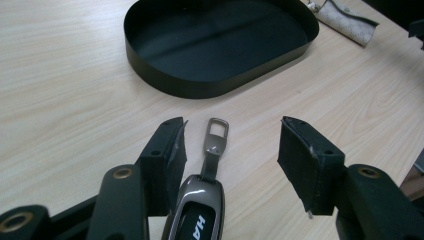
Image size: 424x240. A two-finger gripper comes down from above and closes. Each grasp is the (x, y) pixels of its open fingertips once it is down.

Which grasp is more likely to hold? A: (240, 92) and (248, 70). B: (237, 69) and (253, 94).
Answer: B

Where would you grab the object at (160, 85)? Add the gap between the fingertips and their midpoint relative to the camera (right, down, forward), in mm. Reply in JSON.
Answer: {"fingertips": [[238, 71], [248, 93]], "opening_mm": 33, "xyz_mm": [37, -45, 256]}

